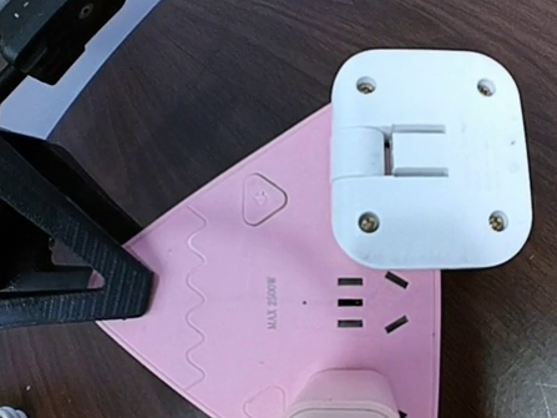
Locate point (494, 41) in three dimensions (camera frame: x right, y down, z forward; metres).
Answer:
(0.107, -0.086, 0.183)

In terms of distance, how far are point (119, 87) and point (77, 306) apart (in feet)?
0.864

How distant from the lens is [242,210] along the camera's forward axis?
0.132m

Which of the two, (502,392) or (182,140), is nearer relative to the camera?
(502,392)

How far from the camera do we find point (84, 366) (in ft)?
0.807

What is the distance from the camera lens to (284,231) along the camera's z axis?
13.0 cm

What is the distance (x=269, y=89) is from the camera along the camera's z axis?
0.243 meters

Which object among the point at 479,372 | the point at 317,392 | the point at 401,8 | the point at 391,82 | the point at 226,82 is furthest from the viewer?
the point at 226,82

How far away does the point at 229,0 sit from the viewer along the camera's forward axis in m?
0.302

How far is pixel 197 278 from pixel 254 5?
229mm

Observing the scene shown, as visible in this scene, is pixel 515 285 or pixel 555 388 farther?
pixel 515 285

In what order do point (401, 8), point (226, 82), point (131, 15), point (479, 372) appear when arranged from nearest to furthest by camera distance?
point (479, 372) < point (401, 8) < point (226, 82) < point (131, 15)

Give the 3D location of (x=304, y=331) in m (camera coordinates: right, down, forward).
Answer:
(0.007, 0.036, 0.121)

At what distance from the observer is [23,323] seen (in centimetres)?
11.6

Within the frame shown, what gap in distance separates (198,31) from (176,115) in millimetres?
78

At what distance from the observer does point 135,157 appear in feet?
0.937

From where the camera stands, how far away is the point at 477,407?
0.442 feet

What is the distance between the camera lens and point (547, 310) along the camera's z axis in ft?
0.439

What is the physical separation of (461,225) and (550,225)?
2.96 inches

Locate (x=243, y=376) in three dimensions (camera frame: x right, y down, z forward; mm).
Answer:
(-11, 50, 121)

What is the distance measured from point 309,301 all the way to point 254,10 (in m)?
0.234

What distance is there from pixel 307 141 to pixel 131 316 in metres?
0.079

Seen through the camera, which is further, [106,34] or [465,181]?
[106,34]
